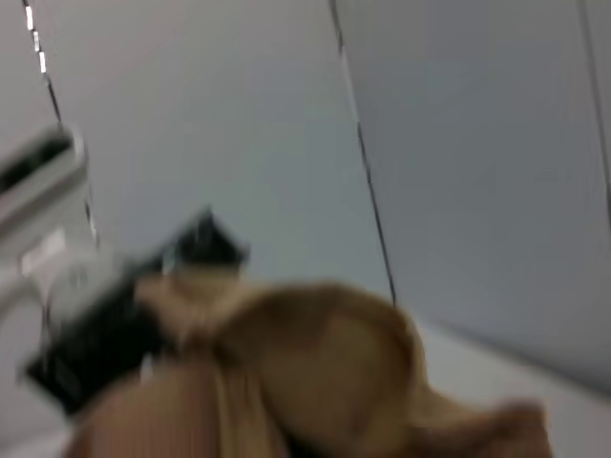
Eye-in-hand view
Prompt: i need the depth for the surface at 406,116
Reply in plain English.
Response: The estimated depth of the surface at 406,116 from the camera is 75 centimetres.

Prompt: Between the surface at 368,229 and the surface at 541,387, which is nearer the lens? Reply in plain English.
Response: Depth-wise, of the surface at 541,387 and the surface at 368,229, the nearer is the surface at 541,387.

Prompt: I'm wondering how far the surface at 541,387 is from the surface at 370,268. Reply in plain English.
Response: The distance from the surface at 370,268 to the surface at 541,387 is 32 centimetres.

